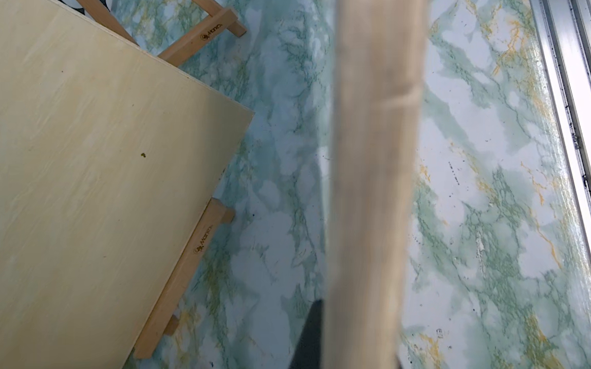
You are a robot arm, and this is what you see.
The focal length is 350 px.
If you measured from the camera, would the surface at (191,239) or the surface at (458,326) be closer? the surface at (458,326)
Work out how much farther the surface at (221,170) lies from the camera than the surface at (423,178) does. approximately 2.9 in
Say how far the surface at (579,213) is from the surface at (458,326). approximately 6.6 in
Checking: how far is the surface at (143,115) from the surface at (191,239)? approximately 6.6 in
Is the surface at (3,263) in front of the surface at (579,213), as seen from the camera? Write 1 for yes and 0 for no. 0
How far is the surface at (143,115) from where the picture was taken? approximately 15.7 in
